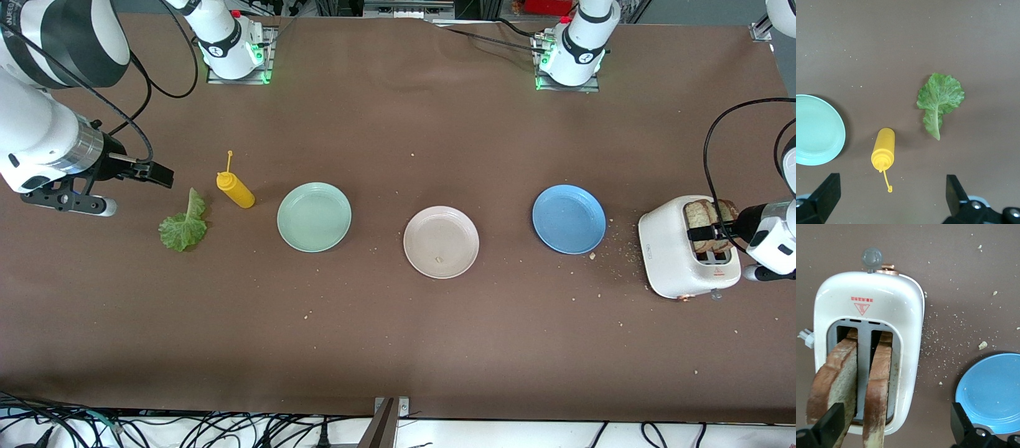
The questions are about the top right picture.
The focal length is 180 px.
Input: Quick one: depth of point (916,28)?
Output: Its depth is about 43.6 centimeters.
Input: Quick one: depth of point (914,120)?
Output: Its depth is about 50.0 centimeters.
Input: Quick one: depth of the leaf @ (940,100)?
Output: Its depth is about 46.7 centimeters.
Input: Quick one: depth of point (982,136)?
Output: Its depth is about 52.2 centimeters.
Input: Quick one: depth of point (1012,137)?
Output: Its depth is about 52.7 centimeters.
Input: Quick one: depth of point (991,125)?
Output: Its depth is about 51.3 centimeters.
